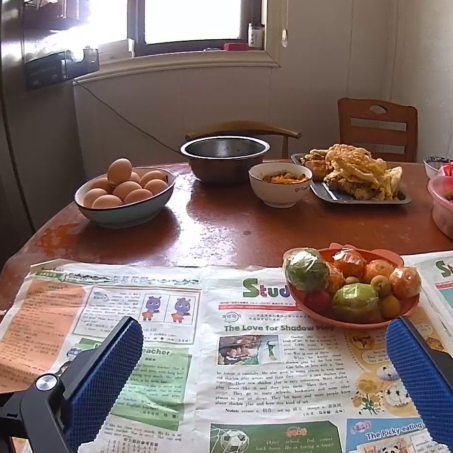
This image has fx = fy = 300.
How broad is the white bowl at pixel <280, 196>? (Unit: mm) approximately 99 mm
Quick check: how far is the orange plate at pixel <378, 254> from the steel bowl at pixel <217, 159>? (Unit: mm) approximately 339 mm
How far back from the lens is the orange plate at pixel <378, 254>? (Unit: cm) approximately 38.3 cm
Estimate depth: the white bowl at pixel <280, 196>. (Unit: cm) approximately 50.9 cm
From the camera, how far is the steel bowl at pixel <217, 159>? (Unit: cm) approximately 55.2 cm
